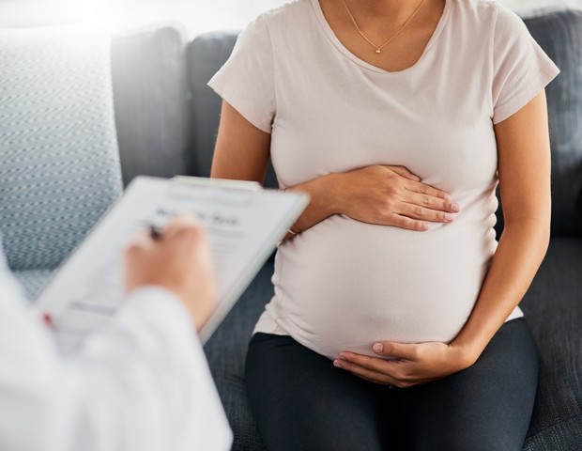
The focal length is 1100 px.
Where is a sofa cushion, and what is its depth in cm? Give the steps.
Pixel: (151, 102)
Opposite edges: (149, 27), (155, 174)
Span in the image = sqrt((155 - 149)^2 + (174 - 27)^2) = 147 px
Actual span ≈ 24.3 cm
Depth = focal length * actual span / span in the image = 1100 * 24.3 / 147 = 181.8 cm
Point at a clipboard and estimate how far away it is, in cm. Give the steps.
Pixel: (153, 205)
Opposite edges: (35, 304), (303, 194)
Span in the image = sqrt((303 - 35)^2 + (304 - 194)^2) = 290 px
Actual span ≈ 30.5 cm
Depth = focal length * actual span / span in the image = 1100 * 30.5 / 290 = 115.7 cm
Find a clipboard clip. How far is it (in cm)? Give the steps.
Pixel: (214, 190)
Opposite edges: (168, 186), (260, 193)
Span in the image = sqrt((260 - 168)^2 + (193 - 186)^2) = 92 px
Actual span ≈ 9.9 cm
Depth = focal length * actual span / span in the image = 1100 * 9.9 / 92 = 118.4 cm
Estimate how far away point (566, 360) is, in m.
1.529
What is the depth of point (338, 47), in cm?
150.6
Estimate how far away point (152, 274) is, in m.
1.101
